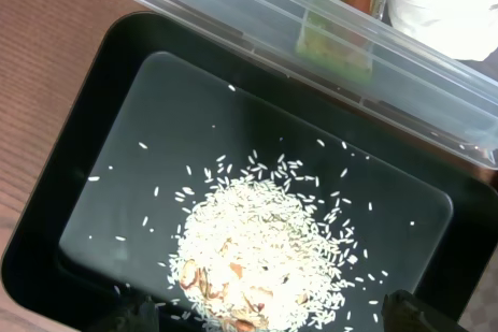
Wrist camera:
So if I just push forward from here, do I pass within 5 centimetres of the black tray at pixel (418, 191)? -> No
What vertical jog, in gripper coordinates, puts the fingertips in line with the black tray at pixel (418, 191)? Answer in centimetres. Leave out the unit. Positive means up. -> -4.3
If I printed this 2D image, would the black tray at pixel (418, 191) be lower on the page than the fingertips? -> No
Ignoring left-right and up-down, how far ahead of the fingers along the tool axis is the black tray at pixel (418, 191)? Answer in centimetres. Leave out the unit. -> 15.7
